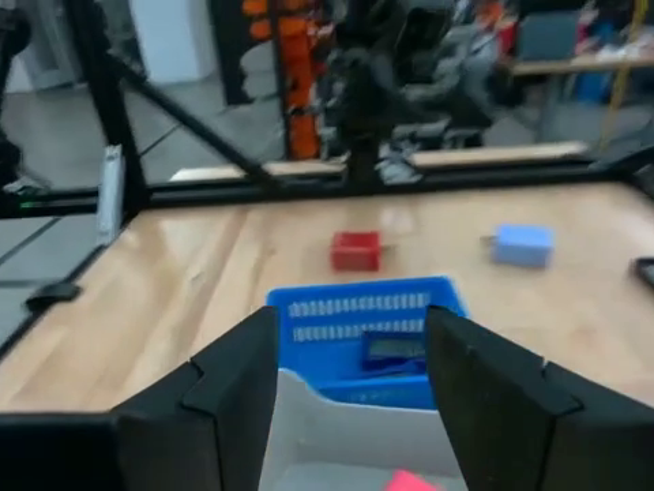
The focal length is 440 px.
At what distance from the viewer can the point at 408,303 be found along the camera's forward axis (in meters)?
0.369

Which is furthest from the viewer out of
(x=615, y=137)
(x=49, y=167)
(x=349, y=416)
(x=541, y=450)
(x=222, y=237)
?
(x=49, y=167)

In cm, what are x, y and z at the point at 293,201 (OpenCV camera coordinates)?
(-5.1, -6.6, 65.6)

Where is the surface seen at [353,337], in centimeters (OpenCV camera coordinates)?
(2.2, 7.9, 37.7)

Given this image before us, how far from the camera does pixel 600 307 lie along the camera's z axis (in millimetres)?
401

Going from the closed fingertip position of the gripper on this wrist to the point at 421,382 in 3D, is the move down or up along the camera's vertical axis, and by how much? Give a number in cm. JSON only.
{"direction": "down", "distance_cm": 6.5}

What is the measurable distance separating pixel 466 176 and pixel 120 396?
525 mm

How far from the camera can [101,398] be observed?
0.345m

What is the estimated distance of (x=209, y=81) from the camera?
4.747 m

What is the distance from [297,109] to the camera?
2491 millimetres

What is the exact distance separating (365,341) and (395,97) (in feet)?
0.705

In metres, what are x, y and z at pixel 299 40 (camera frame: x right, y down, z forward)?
(-0.150, -1.087, 2.321)

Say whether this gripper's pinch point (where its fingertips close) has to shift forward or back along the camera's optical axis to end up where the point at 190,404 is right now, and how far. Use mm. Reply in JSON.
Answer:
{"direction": "back", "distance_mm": 51}

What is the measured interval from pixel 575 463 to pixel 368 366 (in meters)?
0.304

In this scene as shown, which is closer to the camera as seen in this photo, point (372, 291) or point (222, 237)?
point (372, 291)

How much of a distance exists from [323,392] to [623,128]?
11.229 feet

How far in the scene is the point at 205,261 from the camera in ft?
1.723

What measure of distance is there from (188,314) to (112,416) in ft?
1.391

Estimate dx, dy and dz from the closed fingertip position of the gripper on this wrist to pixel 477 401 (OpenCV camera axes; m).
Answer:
(0.021, 0.008, -0.031)

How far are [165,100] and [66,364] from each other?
377 millimetres

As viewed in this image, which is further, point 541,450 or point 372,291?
point 372,291

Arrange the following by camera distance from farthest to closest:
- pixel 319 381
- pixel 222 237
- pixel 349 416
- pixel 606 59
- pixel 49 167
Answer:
pixel 49 167
pixel 606 59
pixel 222 237
pixel 319 381
pixel 349 416

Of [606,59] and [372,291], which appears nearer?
[372,291]

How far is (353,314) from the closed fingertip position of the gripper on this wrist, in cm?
26.5

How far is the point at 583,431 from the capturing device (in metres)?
0.053

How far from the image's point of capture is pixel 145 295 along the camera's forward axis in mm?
470

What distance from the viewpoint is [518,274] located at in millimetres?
454
